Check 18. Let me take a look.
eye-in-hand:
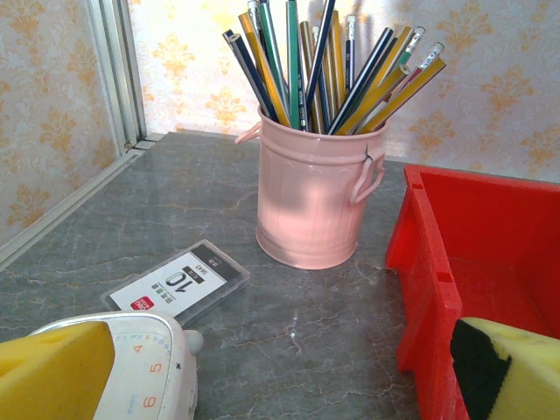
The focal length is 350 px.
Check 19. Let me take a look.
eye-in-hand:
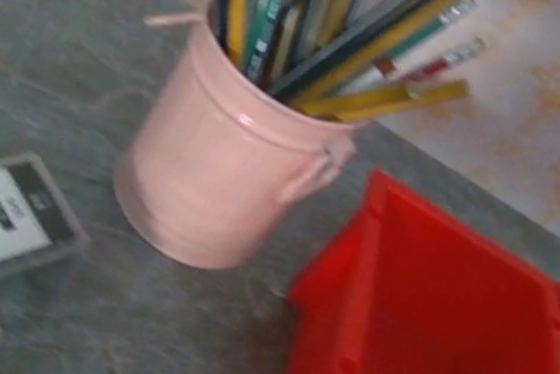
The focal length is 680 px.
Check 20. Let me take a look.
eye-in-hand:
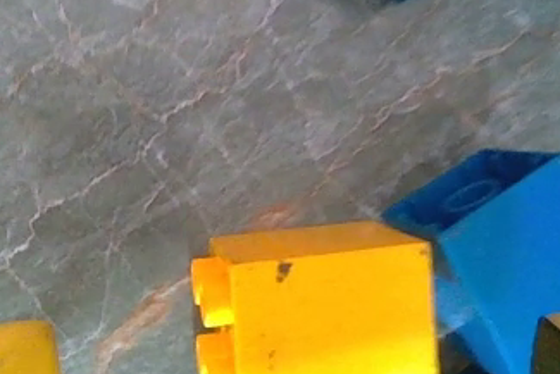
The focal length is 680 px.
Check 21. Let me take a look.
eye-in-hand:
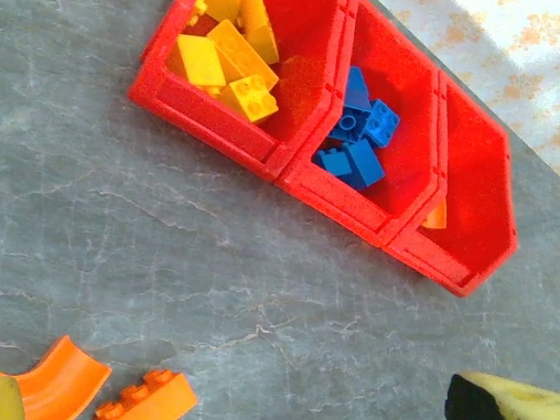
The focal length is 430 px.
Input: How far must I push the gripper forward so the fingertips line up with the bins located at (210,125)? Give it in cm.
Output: 22.7 centimeters.
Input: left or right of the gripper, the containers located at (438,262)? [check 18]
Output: Right.
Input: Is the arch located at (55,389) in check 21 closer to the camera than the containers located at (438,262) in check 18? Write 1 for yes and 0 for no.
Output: 0
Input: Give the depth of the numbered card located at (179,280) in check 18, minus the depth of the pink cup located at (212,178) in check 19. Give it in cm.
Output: -6.8 centimeters.
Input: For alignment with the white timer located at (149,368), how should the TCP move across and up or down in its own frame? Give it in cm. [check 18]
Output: 6.0 centimeters left, then 6.3 centimeters down.
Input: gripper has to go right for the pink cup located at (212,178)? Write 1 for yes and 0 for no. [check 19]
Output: 0
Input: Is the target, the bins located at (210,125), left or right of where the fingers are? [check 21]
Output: Left.
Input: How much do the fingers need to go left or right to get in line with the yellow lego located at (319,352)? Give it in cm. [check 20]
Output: 0.6 centimeters right.
